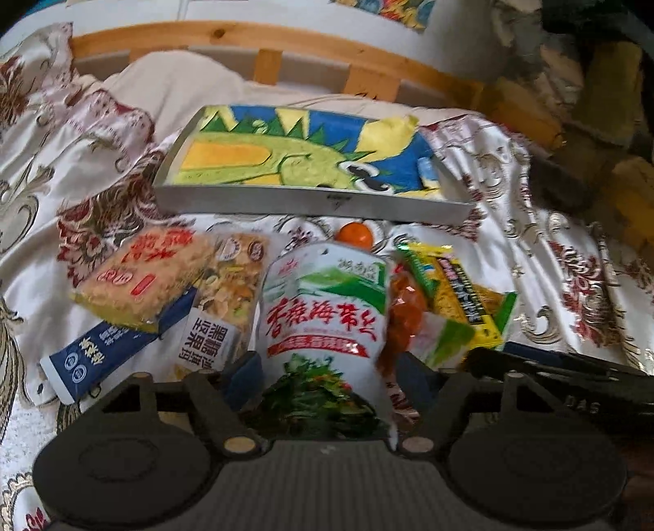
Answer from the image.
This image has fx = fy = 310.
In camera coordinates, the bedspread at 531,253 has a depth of 349 mm.
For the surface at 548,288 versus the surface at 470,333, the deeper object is the surface at 548,288.
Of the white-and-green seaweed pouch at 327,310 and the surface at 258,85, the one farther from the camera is the surface at 258,85.
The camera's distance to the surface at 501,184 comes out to 411 mm.
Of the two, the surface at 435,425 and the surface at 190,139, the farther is the surface at 190,139.
